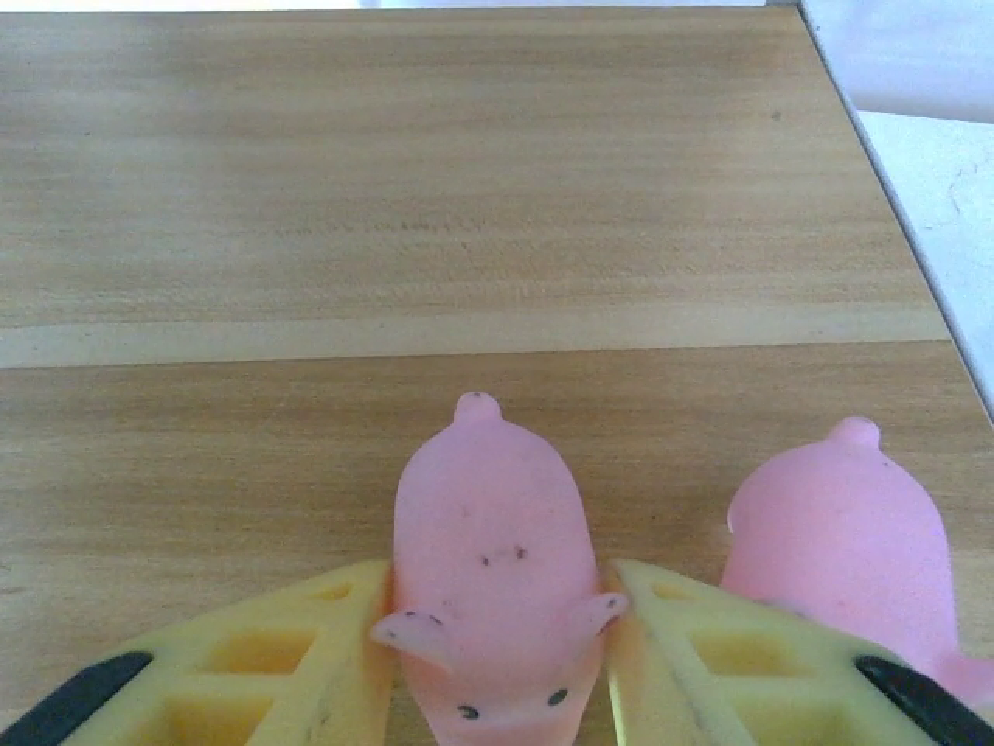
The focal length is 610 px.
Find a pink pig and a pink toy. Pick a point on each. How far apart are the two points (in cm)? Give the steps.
Pink pig: at (499, 620), depth ~ 7.3 cm
Pink toy: at (841, 543), depth ~ 8.1 cm
Offset across the image ~ 4.6 cm
Depth offset = 8.1 - 7.3 = 0.8 cm
Straight-line distance = sqrt(offset across the image**2 + depth offset**2) = sqrt(4.6**2 + 0.8**2) = 4.7 cm
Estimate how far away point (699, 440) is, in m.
0.117
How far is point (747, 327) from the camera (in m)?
0.129
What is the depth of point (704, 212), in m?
0.144
